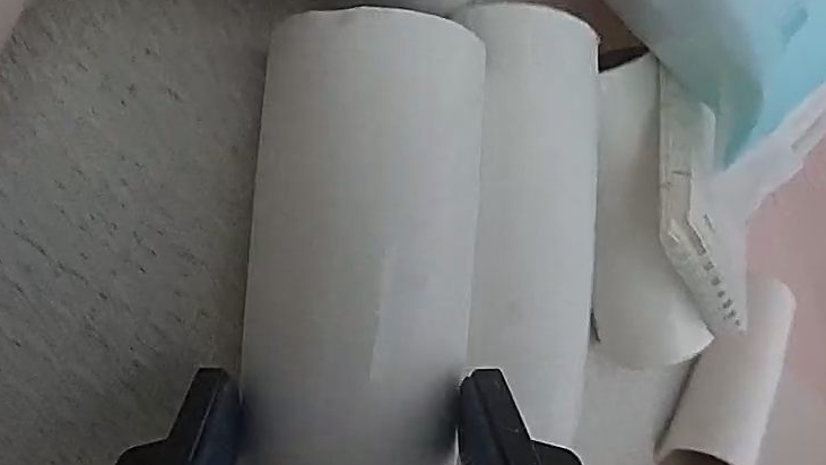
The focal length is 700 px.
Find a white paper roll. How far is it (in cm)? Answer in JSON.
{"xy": [370, 119], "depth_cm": 12.0}
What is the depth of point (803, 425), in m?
0.42
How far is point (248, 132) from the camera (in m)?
0.14
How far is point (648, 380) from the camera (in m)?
0.25
